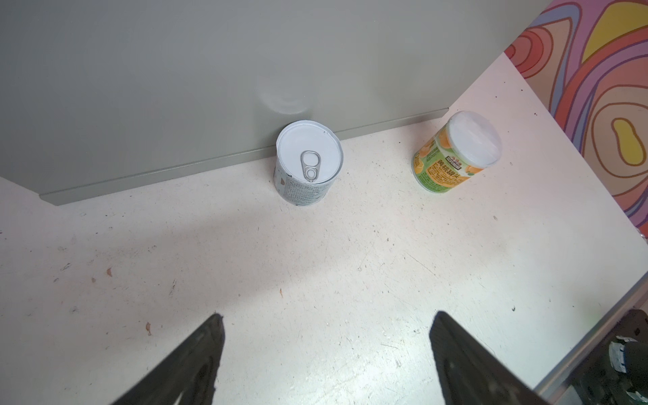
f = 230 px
Gripper vs the white-grey can in the camera picture: move up or move down to point straight at it?
Answer:
up
In order to align with the white-grey can, should the arm translate left or right?
Answer:
left
Find the distance between the white-grey can and the camera. (Unit: inches) Leave out the unit.
Answer:
9.7
